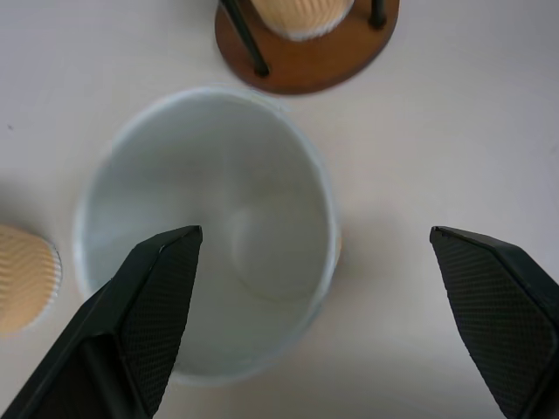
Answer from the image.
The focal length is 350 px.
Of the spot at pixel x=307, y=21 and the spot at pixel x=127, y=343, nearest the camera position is the spot at pixel x=127, y=343.
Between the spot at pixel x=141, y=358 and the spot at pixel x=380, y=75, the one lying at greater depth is the spot at pixel x=380, y=75.
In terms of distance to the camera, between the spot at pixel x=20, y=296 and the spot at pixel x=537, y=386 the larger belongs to the spot at pixel x=20, y=296.
